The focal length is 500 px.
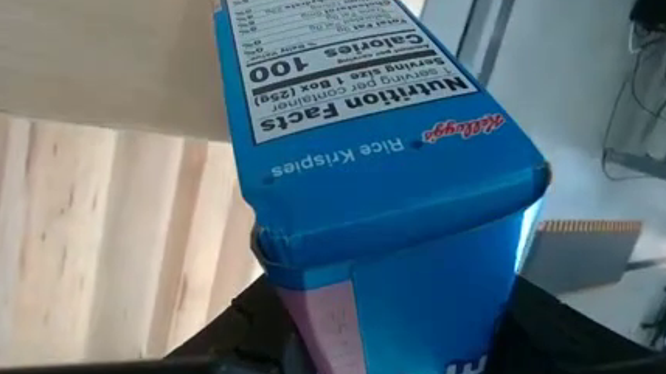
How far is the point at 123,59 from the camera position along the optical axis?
0.524ft

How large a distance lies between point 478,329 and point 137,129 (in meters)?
0.14

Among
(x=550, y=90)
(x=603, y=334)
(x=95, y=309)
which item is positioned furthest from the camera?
(x=550, y=90)

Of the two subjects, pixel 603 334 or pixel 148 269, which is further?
pixel 148 269

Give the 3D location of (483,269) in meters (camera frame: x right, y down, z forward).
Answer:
(0.021, 0.011, 0.069)

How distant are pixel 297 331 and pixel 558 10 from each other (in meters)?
2.22

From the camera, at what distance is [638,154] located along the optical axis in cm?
285.2

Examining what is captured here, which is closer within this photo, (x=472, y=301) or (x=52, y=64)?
(x=472, y=301)

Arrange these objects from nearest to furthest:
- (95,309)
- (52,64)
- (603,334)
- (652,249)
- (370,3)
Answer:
(603,334) < (370,3) < (52,64) < (95,309) < (652,249)

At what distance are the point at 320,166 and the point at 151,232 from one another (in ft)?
1.01

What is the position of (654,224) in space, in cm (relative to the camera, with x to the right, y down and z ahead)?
(225.3, 26.0, 345.5)

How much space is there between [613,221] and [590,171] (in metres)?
0.64

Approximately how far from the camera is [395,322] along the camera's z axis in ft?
0.24

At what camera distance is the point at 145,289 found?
362 mm

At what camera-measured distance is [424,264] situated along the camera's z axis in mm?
67

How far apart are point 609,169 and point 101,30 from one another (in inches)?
120.87

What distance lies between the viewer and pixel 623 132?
2681 mm

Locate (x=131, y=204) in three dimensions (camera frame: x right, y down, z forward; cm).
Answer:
(-13.3, 1.1, 33.3)

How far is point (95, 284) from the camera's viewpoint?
338mm

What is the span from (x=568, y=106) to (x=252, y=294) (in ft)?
8.16

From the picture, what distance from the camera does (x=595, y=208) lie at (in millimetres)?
2836

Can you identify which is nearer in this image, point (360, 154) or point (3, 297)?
point (360, 154)

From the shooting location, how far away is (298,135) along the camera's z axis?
2.88 inches
